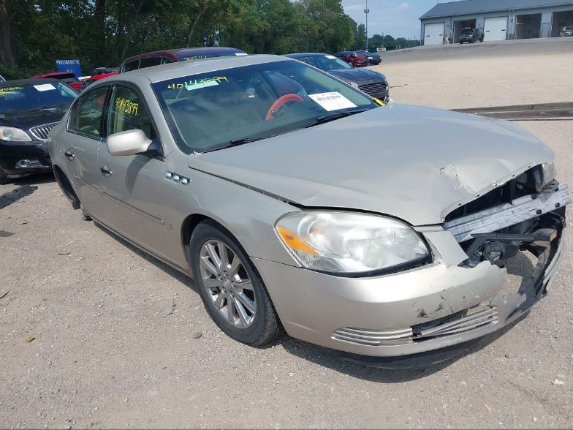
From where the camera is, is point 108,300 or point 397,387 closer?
point 397,387

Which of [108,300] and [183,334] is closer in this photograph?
[183,334]

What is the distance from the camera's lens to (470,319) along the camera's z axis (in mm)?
2413

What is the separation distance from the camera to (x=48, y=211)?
624 centimetres

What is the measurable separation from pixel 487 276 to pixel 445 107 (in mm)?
9345

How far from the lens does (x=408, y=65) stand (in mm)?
32191

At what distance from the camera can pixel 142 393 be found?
2.75 m

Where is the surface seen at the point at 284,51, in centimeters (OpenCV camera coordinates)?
(-24, -2079, 6387)

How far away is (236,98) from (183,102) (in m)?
0.38

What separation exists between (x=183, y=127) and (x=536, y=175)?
2198mm

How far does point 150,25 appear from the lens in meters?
40.7

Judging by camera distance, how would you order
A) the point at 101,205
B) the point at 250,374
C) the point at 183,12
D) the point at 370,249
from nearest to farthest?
the point at 370,249 → the point at 250,374 → the point at 101,205 → the point at 183,12

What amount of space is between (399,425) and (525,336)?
101cm

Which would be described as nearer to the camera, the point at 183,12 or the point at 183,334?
the point at 183,334

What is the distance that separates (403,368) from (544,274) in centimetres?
98

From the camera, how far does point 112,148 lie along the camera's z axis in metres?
3.28

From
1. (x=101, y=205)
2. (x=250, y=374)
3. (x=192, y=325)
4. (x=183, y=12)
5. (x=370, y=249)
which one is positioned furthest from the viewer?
(x=183, y=12)

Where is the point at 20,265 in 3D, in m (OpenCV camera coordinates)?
(-2.48, 0.47, 4.67)

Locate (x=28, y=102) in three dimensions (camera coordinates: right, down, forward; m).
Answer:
(-4.34, -1.88, 8.37)

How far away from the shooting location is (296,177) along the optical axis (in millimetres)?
2626

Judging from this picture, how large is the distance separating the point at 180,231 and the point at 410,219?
1541mm

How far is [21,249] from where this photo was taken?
16.6 feet

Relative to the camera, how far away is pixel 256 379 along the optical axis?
2768mm
